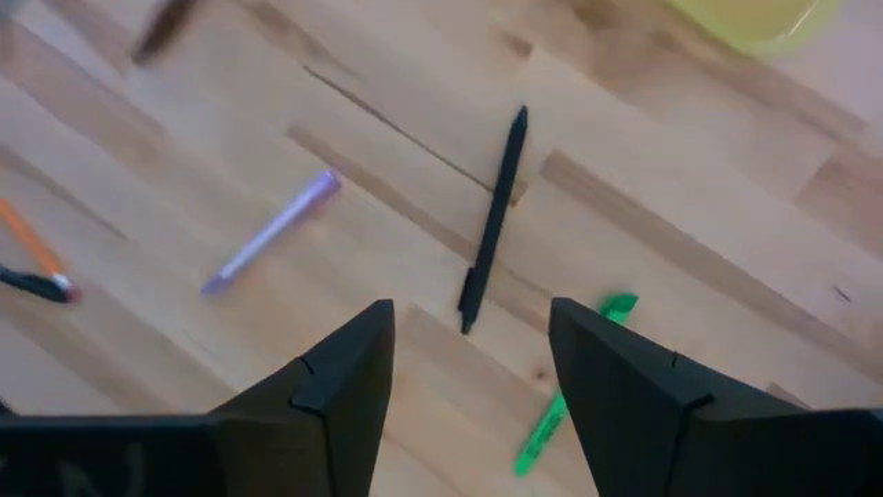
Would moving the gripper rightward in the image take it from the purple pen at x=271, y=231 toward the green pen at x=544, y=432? yes
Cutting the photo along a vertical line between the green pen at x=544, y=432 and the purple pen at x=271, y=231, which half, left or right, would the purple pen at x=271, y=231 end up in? left
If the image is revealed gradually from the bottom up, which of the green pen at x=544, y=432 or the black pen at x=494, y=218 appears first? the green pen
